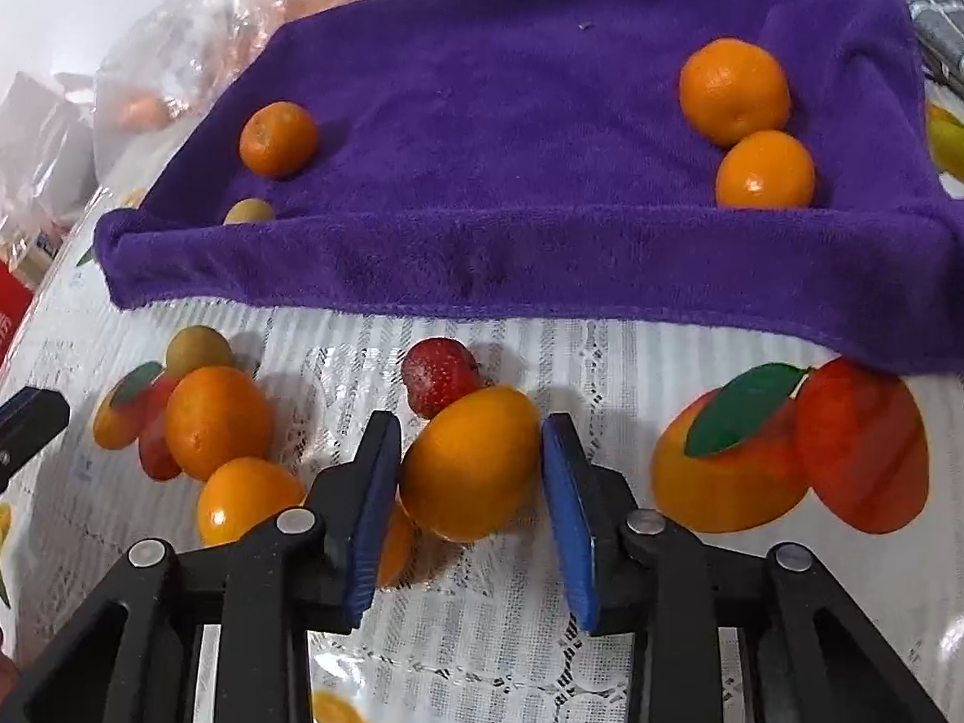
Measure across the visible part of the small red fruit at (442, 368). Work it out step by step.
True span ≈ 2.1 cm
Edge pixels: (406, 392), (470, 351)
Span in pixels = √((470 − 406)² + (392 − 351)²) = 76 px
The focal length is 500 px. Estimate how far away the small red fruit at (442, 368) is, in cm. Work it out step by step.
Distance = focal length × true span ÷ span in pixels = 500 × 2.1 ÷ 76 = 13.8 cm
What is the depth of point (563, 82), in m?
0.22
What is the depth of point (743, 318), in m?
0.13
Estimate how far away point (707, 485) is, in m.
0.11
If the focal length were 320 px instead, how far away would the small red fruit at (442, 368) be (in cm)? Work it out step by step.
Distance = focal length × true span ÷ span in pixels = 320 × 2.1 ÷ 76 = 8.8 cm
